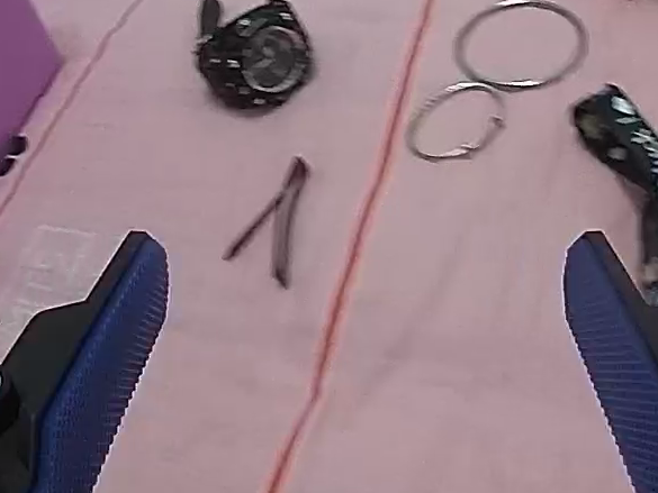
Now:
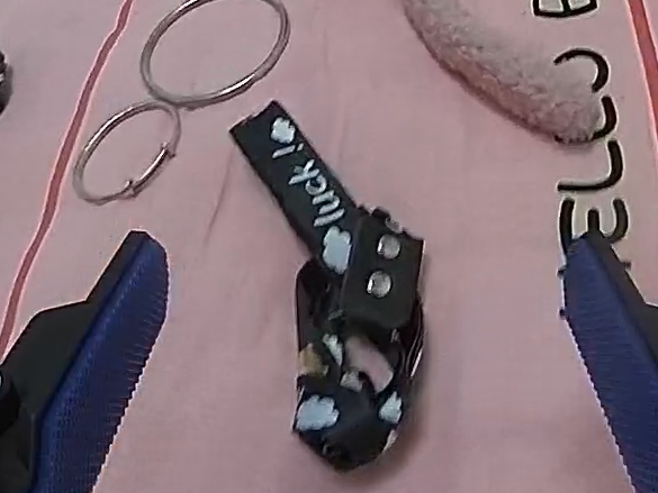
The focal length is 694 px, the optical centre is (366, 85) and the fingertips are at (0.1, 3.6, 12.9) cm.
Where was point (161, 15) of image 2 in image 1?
[465, 16]
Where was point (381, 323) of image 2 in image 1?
out of view
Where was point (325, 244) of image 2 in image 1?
out of view
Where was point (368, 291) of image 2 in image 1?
out of view
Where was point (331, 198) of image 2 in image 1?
out of view
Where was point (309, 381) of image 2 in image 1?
out of view
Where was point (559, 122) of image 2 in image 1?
out of view
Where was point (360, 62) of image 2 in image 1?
[653, 65]
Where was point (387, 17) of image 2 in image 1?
out of view
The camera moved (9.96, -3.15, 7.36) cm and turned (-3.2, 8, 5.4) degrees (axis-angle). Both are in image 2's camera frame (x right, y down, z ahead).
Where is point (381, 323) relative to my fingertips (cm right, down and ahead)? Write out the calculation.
In image 1: out of view, so can't triangulate
Depth ≈ 19.4 cm
Right of the camera ≈ 0.4 cm
Down from the camera ≈ 7.0 cm
From the fingertips = (right, down, depth) - fingertips = (0.4, 7.0, 19.4) - (0.1, 3.6, 12.9) = (0.3, 3.4, 6.5) cm
Would closing now pinch that exact spot? no
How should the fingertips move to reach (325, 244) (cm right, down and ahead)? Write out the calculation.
In image 1: out of view, so can't triangulate
Depth ≈ 20.9 cm
Right of the camera = (x - centre x) * depth / focal length = (325 - 366) * 20.9 / 694 = -1.2 cm
Down from the camera = (y - centre y) * depth / focal length = (244 - 85) * 20.9 / 694 = 4.8 cm
From the fingertips = (right, down, depth) - fingertips = (-1.2, 4.8, 20.9) - (0.1, 3.6, 12.9) = (-1.3, 1.2, 8.0) cm
Would closing now pinch that exact spot? no
